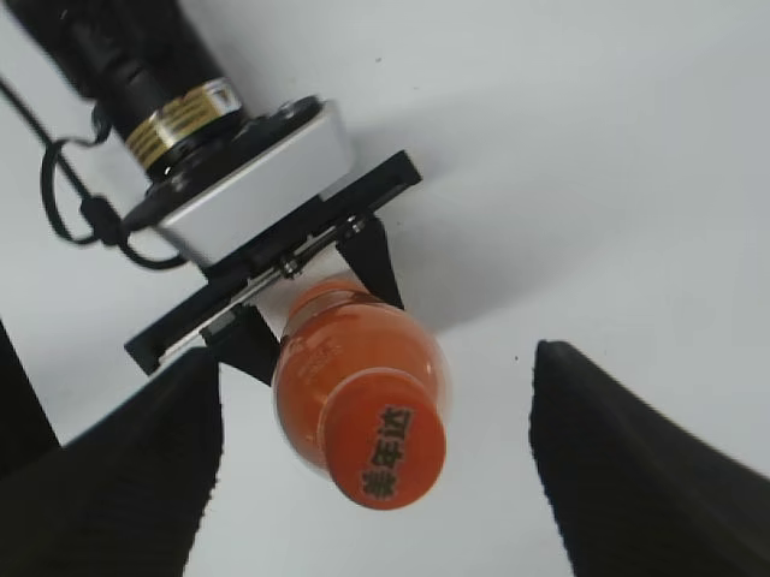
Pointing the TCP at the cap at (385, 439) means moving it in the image down.
